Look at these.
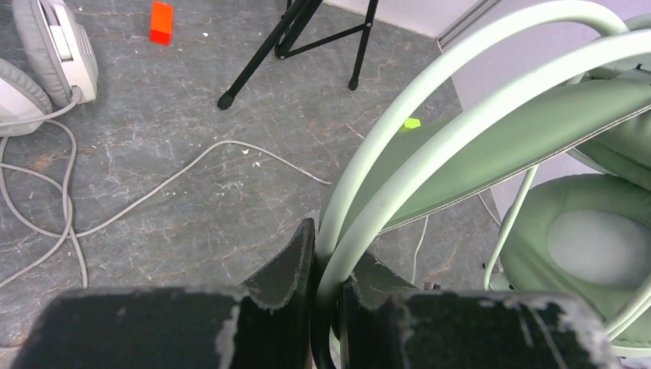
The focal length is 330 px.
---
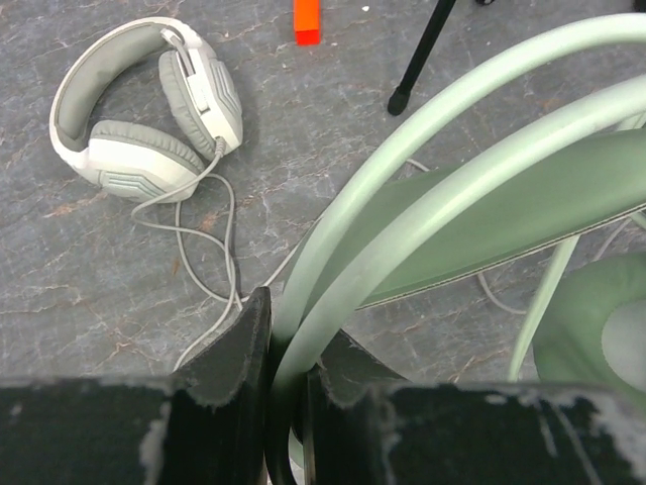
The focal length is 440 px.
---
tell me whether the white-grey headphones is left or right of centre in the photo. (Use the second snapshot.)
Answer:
left
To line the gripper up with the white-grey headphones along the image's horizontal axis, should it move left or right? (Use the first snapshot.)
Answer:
left
